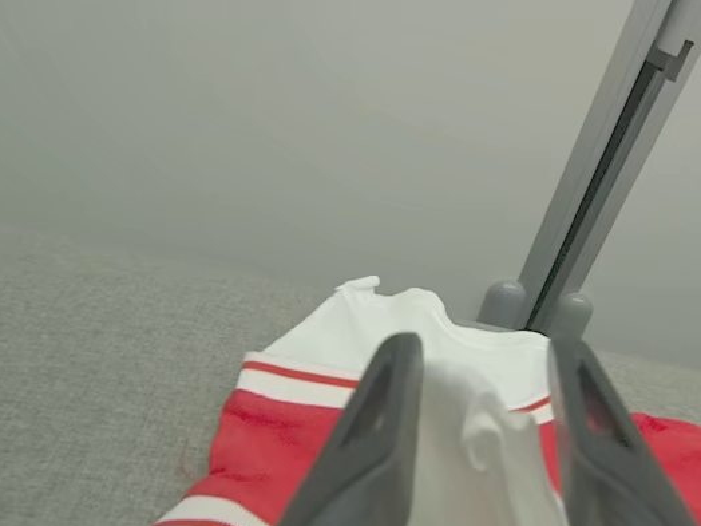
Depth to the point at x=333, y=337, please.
It's roughly 0.290 m from the lens.
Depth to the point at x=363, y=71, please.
It's roughly 0.548 m from the lens.
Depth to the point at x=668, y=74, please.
It's roughly 0.528 m from the lens.
